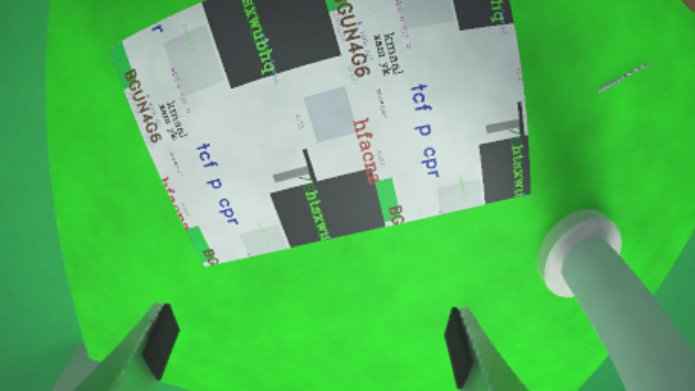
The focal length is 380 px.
Lining my fingers up with the spot at (272, 17) takes a sideways move of 4 cm to the left.
Moving straight along its axis, the tool tip reaches the level of the sheet of paper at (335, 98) after 19 cm.
Seen from the wrist camera, the drill bit is offset from the fingertips by 24 cm to the right.
For the fingers to line up with the spot at (591, 129), the hand should shift 22 cm to the right.
From the hand's current position, the spot at (93, 35) is to the left.
The forward distance from the fingertips along the approach axis to the drill bit is 18 cm.
Depth-wise, along the approach, the spot at (93, 35) lies in front of the fingers by 19 cm.
